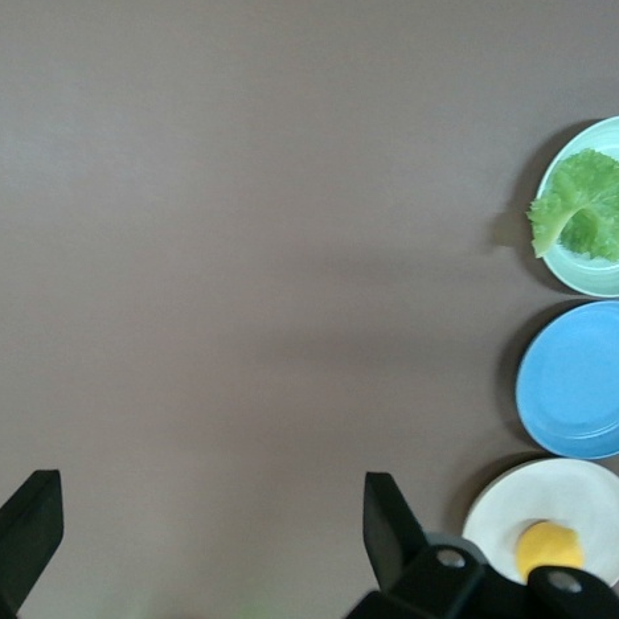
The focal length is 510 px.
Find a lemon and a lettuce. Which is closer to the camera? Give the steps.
Lemon: at (548, 542), depth ≈ 63.4 cm
Lettuce: at (591, 209), depth ≈ 55.7 cm
Depths: 55.7 < 63.4
Closer to the camera: lettuce
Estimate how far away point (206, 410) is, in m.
0.618
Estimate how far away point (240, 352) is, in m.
0.604
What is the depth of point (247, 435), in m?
0.626
